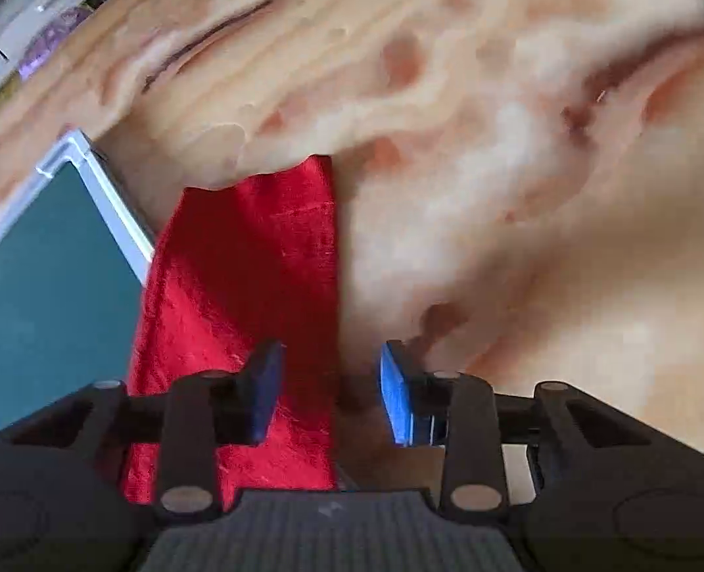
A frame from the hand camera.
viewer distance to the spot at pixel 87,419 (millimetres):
72
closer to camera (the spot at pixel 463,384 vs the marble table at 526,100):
spot at pixel 463,384
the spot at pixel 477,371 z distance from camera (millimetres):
164
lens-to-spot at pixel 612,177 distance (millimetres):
174
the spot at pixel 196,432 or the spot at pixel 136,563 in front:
spot at pixel 136,563
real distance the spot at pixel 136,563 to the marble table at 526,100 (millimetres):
220
